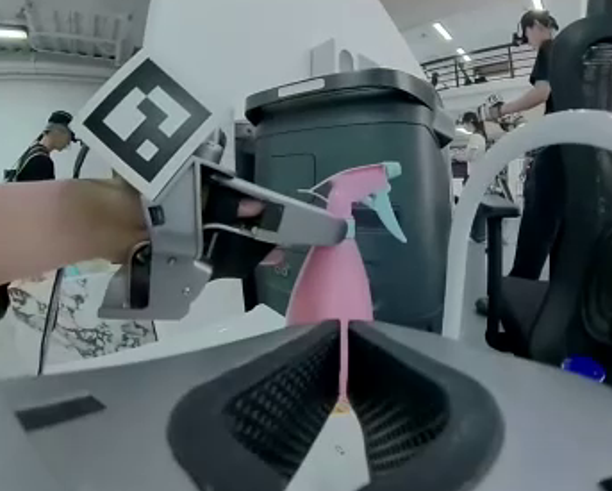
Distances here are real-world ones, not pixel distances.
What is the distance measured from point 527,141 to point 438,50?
7.17 metres

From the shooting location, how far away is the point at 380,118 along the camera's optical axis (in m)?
0.52

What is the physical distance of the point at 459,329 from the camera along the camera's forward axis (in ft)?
0.71

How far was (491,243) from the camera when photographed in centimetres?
56.8

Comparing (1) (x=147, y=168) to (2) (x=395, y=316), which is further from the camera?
(2) (x=395, y=316)

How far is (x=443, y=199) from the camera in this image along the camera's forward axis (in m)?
0.59

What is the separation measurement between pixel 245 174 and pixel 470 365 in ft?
2.56

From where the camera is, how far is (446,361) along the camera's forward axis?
0.07 m

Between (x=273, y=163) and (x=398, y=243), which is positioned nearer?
(x=398, y=243)

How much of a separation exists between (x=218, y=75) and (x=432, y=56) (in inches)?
267.31

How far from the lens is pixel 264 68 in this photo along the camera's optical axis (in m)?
1.49

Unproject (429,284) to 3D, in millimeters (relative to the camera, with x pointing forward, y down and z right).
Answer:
(581, 98, 275)

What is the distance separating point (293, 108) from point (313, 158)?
13.9 cm

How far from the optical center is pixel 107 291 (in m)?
0.18

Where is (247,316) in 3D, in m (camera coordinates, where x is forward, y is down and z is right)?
(0.614, 0.160, -0.131)

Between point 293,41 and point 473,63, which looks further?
point 473,63

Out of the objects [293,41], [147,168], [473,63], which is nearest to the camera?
[147,168]

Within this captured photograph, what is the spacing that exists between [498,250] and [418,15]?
6728mm

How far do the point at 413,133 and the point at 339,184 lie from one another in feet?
1.30

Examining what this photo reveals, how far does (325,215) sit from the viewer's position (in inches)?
7.47

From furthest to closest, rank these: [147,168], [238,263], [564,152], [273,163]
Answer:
[273,163] > [564,152] > [238,263] > [147,168]

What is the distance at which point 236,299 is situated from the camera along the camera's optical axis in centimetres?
82.8

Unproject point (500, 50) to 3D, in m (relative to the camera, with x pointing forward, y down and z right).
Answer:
(3.766, -3.966, 4.087)
